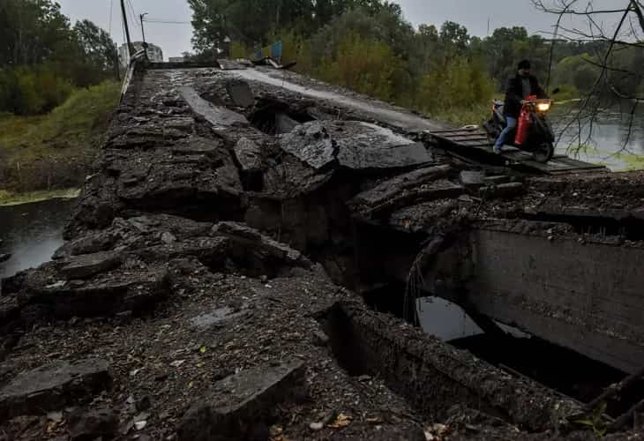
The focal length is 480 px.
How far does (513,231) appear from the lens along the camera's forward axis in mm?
4719

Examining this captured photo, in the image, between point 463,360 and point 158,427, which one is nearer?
point 158,427

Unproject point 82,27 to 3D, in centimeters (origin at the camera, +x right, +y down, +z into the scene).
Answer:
(-2568, -2067, 5188)

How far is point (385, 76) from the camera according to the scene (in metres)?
18.0

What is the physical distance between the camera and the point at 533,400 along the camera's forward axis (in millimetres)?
2533

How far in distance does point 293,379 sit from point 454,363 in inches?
42.1

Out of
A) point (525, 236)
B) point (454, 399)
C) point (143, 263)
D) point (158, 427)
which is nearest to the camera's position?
point (158, 427)

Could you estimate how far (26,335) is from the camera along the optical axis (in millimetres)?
3197

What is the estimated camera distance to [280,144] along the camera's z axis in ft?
25.2

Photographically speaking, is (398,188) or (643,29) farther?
(398,188)

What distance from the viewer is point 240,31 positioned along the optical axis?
33719mm

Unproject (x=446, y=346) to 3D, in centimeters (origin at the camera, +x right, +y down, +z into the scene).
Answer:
(80, 80, 309)

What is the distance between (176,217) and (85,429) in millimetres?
3129

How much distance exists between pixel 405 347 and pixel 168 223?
112 inches

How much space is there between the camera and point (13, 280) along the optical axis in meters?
3.94

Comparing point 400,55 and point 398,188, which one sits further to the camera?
point 400,55

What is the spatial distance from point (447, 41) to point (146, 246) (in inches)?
957

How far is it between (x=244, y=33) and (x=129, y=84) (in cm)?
2182

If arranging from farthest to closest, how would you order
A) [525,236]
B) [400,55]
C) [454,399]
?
[400,55]
[525,236]
[454,399]

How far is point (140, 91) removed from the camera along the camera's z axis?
1243cm

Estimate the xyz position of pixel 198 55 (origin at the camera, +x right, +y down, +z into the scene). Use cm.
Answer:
(-970, -1304, 3812)

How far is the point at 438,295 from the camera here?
18.9 feet

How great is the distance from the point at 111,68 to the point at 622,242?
1968 inches
